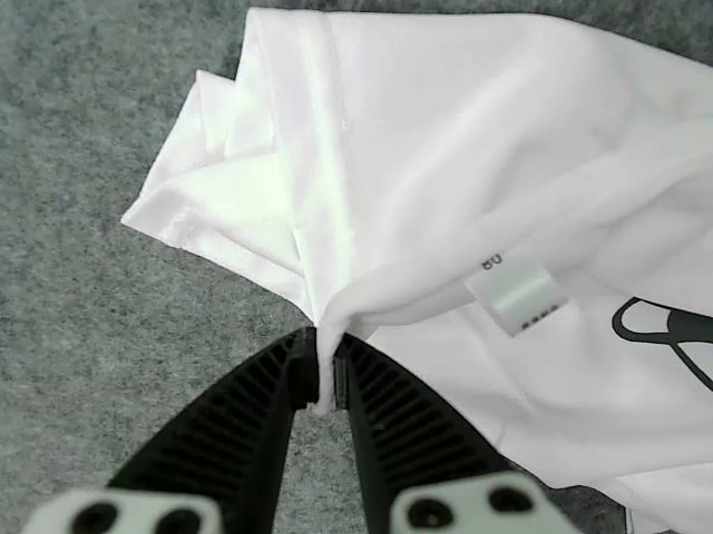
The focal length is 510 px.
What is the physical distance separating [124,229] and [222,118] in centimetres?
5.5

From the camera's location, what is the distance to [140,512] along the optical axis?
0.071 m

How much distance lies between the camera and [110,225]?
17.1 centimetres

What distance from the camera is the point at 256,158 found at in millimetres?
147

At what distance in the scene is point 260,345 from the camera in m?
0.187

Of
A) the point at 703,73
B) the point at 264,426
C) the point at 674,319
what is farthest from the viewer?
the point at 674,319

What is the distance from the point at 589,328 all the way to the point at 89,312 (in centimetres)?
17.2

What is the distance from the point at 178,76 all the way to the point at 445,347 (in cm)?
12.0

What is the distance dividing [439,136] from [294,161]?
0.041 meters

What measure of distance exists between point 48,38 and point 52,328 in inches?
3.95

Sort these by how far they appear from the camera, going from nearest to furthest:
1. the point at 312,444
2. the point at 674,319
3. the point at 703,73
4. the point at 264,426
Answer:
1. the point at 264,426
2. the point at 703,73
3. the point at 674,319
4. the point at 312,444

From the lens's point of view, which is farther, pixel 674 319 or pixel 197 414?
pixel 674 319

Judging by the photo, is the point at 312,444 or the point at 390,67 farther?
the point at 312,444

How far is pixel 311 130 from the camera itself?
143mm

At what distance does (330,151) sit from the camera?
14.4 cm

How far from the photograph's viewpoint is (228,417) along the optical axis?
3.73 inches

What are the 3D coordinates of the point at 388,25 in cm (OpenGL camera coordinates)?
(1.2, 6.3, -13.6)

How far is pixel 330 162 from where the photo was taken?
144 mm

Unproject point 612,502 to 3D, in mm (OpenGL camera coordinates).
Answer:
(111, -100, -210)

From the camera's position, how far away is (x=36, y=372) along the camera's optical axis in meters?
0.194

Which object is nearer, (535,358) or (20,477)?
(535,358)

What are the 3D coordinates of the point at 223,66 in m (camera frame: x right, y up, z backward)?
(-0.036, 0.058, -0.151)
